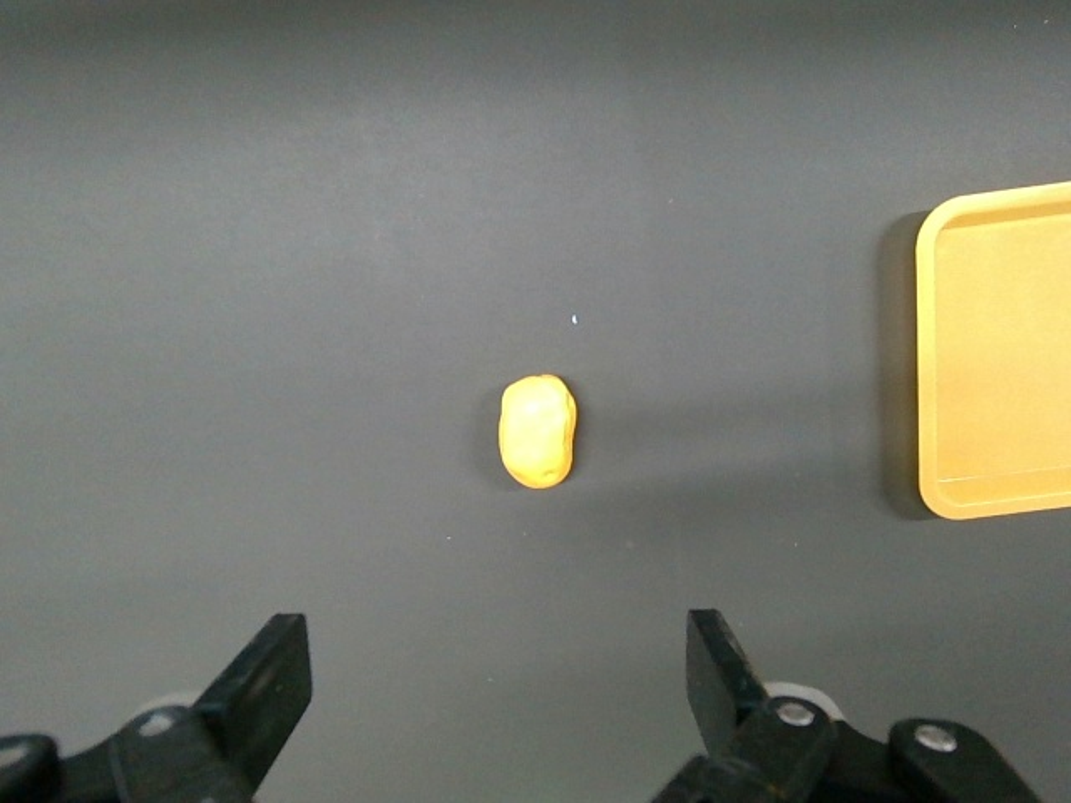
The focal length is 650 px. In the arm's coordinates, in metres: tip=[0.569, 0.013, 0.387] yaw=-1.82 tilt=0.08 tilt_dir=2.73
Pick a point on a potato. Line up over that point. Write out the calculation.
Potato: at (536, 432)
Where the gripper would land: (533, 415)
Gap right in the picture ~ 0.002 m
Gap up in the picture ~ -0.013 m
Picture right, in the arm's axes = (cos(yaw), sin(yaw)) = (cos(-1.82), sin(-1.82)) = (-0.247, -0.969)
Picture up, in the arm's axes = (-sin(yaw), cos(yaw)) = (0.969, -0.247)
Move = gap right * picture right + gap up * picture up = 0.002 * (-0.247, -0.969) + (-0.013) * (0.969, -0.247) = (-0.013, 0.001) m
Goal = tip + move = (0.569, 0.013) + (-0.013, 0.001) = (0.556, 0.014) m
Length of the move = sqrt((-0.013)**2 + 0.001**2) = 0.013 m
Lined up to begin with (within 0.02 m)? 0.013 < 0.02, so yes
